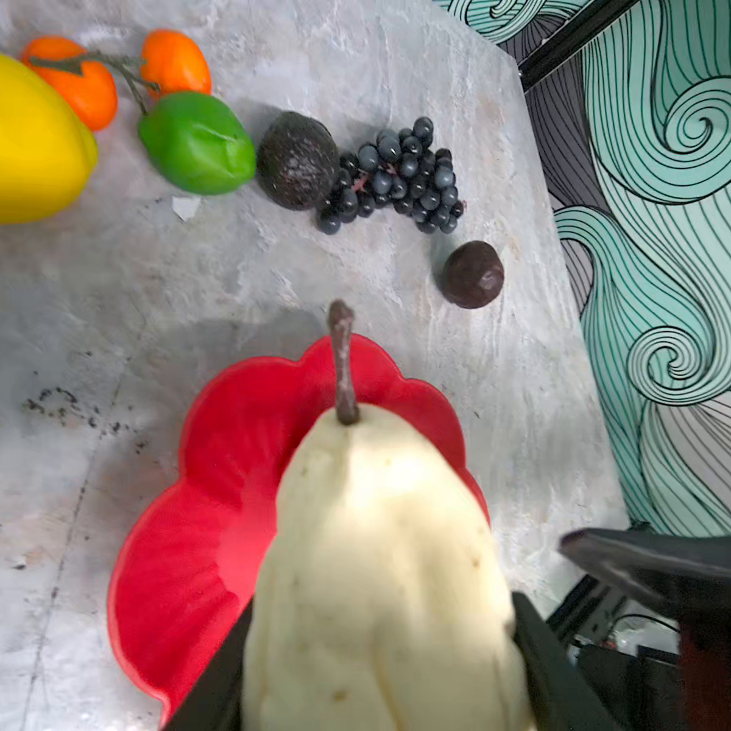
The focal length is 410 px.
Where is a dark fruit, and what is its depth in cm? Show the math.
Pixel: (472, 272)
Endpoints: (454, 250), (489, 302)
Size in the image = √((489 − 454)² + (302 − 250)²) = 63 px
True size ≈ 5.8 cm
Depth = focal length × true size ÷ size in the image = 410 × 5.8 ÷ 63 = 37.7 cm
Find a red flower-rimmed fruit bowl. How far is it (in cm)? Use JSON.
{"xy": [200, 539], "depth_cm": 22.6}
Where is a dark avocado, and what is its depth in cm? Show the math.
Pixel: (297, 156)
Endpoints: (258, 147), (335, 177)
Size in the image = √((335 − 258)² + (177 − 147)²) = 83 px
True size ≈ 5.4 cm
Depth = focal length × true size ÷ size in the image = 410 × 5.4 ÷ 83 = 26.7 cm
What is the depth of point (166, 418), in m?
0.242
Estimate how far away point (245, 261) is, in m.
0.293
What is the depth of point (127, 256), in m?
0.244
